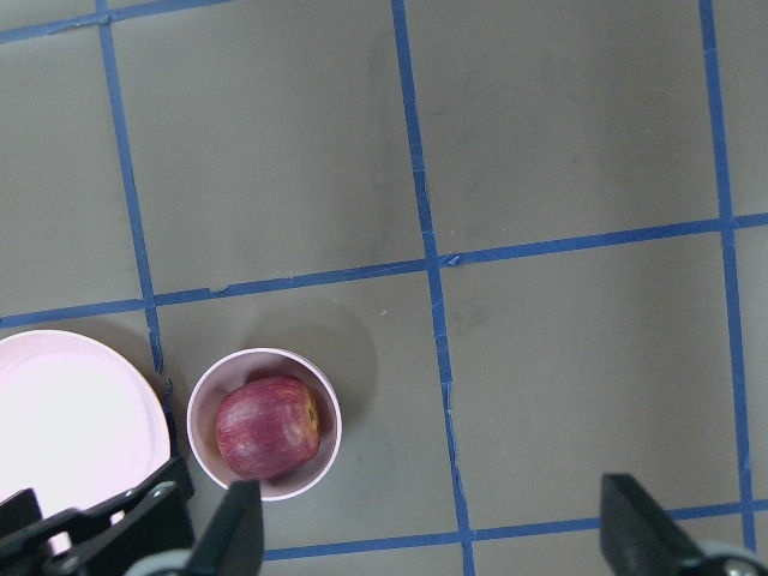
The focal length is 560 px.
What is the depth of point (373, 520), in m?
0.479
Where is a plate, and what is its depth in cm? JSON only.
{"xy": [84, 431], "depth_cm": 48.0}
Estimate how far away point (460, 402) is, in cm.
46.3
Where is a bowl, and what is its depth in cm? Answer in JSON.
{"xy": [249, 365], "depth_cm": 44.7}
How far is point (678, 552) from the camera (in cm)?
11.1
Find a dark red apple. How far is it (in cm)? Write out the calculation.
Location: (268, 420)
Edges: (218, 440), (318, 415)
Size in pixels = √((318 - 218)² + (440 - 415)²) = 103 px
True size ≈ 7.5 cm
Distance = focal length × true size / size in pixels = 560 × 7.5 / 103 = 40.8 cm
